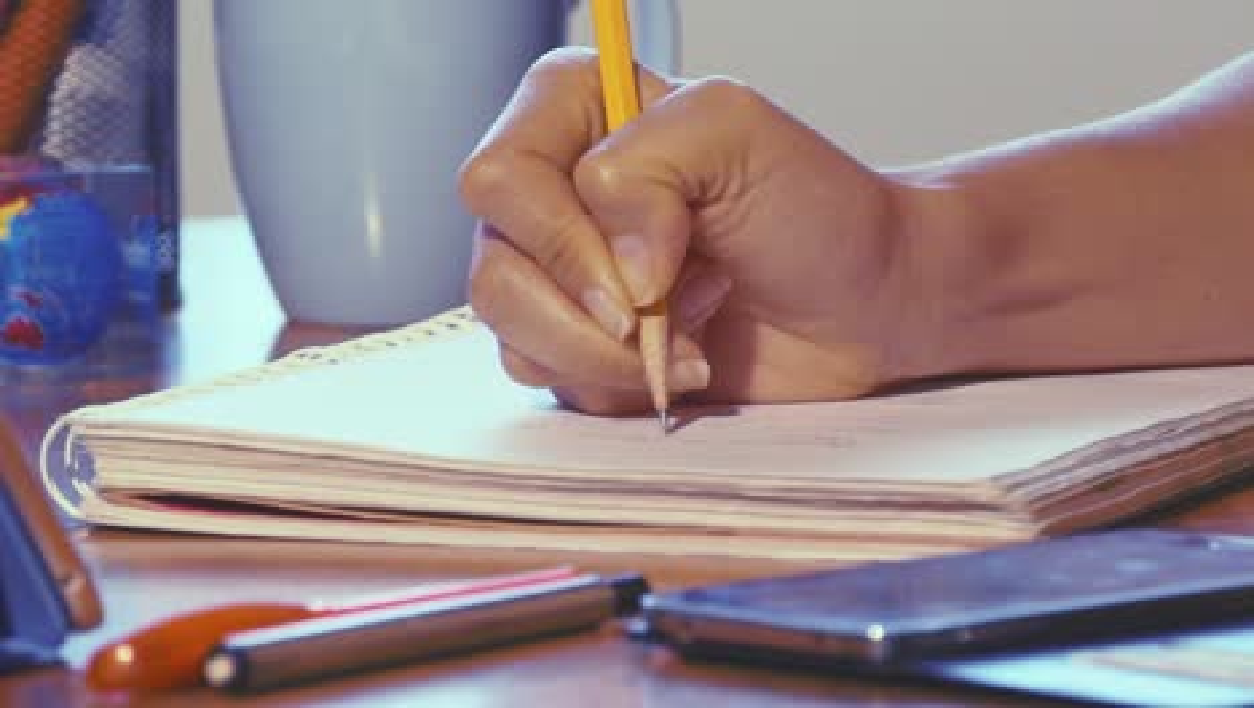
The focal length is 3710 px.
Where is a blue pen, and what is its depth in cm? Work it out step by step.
Position in the image: (419, 634)
Edge pixels: (204, 671), (644, 591)
Size in pixels = √((644 − 204)² + (671 − 591)²) = 447 px
Physical size ≈ 8.8 cm
Distance from the camera = focal length × physical size ÷ size in pixels = 3710 × 8.8 ÷ 447 = 73.0 cm
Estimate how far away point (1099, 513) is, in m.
0.84
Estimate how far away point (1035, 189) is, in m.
1.05
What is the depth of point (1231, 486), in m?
0.92
